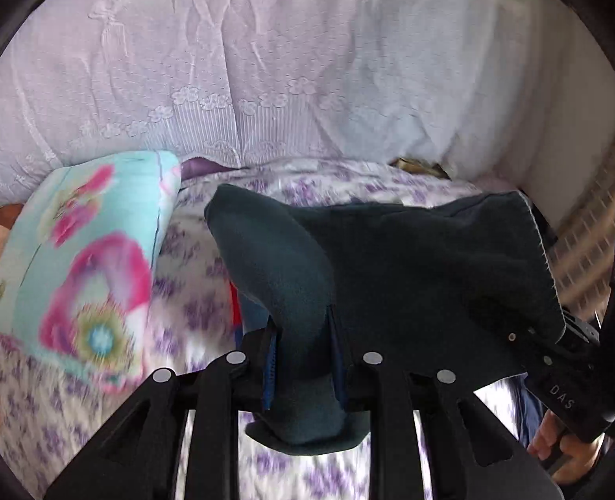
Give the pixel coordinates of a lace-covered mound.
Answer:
(266, 73)

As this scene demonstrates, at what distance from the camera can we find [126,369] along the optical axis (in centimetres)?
22.9

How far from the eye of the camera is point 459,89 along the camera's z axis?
1.091 feet

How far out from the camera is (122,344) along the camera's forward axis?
0.227 metres

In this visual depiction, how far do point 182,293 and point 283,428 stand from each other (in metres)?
0.341

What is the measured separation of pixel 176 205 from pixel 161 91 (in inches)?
9.52

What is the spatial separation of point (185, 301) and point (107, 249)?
155 millimetres

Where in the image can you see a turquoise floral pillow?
(89,262)

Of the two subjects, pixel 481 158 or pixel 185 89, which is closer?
pixel 185 89

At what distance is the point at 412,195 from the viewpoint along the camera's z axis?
0.486 m

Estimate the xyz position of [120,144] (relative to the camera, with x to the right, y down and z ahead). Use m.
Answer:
(-0.394, -0.226, 0.362)

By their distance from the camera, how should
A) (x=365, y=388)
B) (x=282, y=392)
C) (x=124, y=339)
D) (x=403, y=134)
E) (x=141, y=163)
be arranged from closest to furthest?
1. (x=365, y=388)
2. (x=282, y=392)
3. (x=124, y=339)
4. (x=141, y=163)
5. (x=403, y=134)

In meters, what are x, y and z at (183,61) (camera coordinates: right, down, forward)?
(-0.212, -0.328, 0.283)

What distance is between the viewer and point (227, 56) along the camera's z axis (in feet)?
0.989

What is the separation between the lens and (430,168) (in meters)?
0.504

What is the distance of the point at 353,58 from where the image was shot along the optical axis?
0.313 metres

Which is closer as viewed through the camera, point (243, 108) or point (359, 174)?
point (243, 108)

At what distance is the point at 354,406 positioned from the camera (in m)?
0.065

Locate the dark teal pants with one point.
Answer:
(384, 262)

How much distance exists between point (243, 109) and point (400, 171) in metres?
0.349
